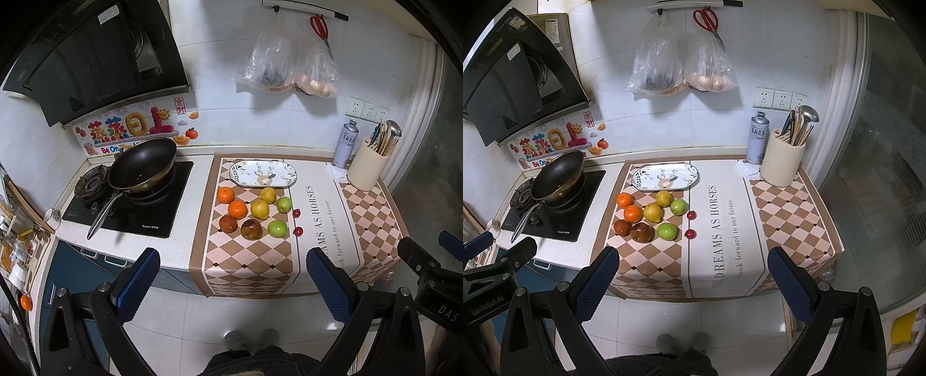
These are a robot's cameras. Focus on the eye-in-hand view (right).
When you look at this picture and think about how far things are from the camera, which would you say is nearer, the fruits at pixel (653, 212) or the metal bottle at pixel (758, 137)? Reply in plain English.
=> The fruits is the nearer one.
Depth to the utensil holder at pixel (782, 161), please. Reply in plain English.
=> 60.5 centimeters.
For the log: distance between the fruits at pixel (653, 212) and the surface at (832, 205)? Reply in plain English.
=> Just about 83.5 centimeters.
Please tell me the depth of the surface at (702, 271) as seen from the camera. Reply in plain English.
=> 48.4 centimeters from the camera.
How far away from the viewer does the surface at (710, 64) sit? Reply in plain English.
=> I'd estimate 46.7 centimeters.
